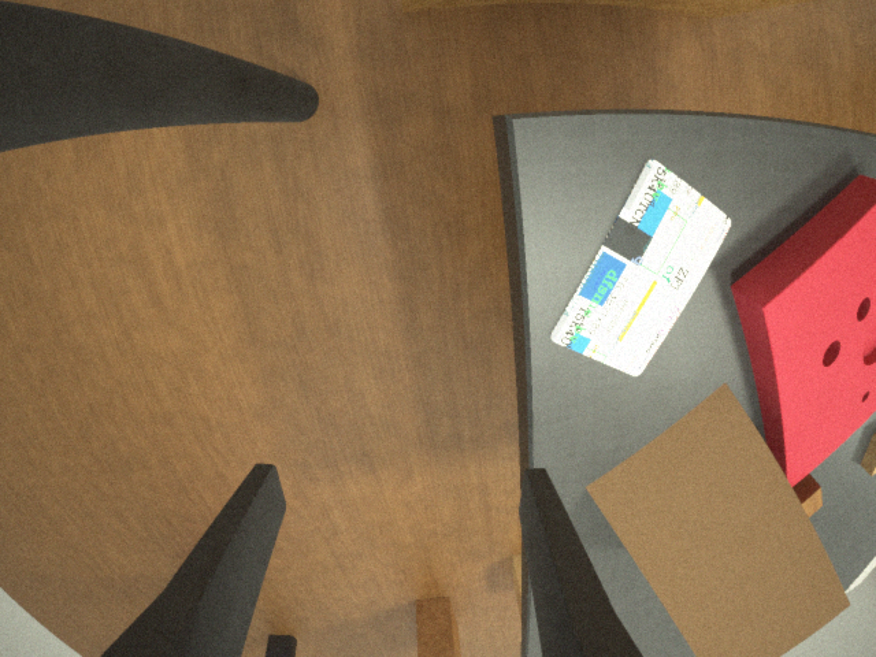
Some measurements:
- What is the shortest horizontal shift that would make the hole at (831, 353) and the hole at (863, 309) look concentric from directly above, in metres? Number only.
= 0.033
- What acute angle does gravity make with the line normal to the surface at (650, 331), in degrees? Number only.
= 0
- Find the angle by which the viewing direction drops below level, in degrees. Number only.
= 63
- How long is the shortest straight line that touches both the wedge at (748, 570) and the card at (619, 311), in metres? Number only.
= 0.048
